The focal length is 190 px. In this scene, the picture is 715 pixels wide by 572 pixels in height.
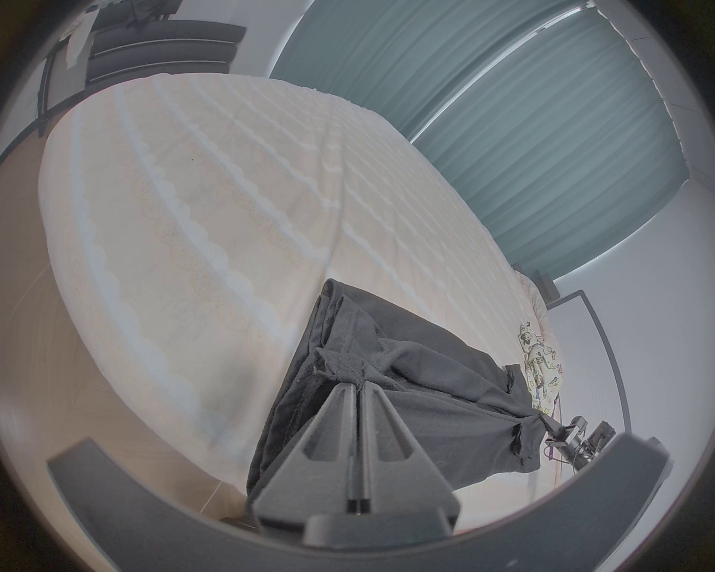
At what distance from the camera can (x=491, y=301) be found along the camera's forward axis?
479 millimetres

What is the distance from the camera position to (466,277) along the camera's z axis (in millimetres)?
425

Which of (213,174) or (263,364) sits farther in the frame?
(213,174)

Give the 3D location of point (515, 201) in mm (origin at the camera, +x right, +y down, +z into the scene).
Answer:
(1278, -683, 1199)

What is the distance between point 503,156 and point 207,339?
71.89 inches

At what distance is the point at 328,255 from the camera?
19.8cm

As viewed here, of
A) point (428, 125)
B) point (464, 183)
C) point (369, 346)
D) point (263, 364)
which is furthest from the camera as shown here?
point (464, 183)

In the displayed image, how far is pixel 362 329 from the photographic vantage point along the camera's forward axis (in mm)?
147

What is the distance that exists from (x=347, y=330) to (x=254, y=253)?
3.91 inches

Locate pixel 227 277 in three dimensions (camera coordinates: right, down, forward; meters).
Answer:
(-0.096, -0.007, 0.128)

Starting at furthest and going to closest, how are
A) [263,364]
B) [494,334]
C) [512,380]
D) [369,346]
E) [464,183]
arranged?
[464,183] > [494,334] > [512,380] > [369,346] > [263,364]

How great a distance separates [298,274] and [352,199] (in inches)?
6.77

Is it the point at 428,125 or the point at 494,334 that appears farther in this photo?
the point at 428,125

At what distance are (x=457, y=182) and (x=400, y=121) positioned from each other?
2.190 feet

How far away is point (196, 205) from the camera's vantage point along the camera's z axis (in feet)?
0.429

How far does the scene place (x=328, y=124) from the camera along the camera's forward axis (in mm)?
382

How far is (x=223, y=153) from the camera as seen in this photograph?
0.172 m

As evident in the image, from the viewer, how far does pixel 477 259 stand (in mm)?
575

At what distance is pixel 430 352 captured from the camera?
179mm

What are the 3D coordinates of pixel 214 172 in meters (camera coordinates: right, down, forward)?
(-0.147, -0.119, 0.155)

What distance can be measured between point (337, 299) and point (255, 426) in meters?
0.110

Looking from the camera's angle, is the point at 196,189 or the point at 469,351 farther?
the point at 469,351

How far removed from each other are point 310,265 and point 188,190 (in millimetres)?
138
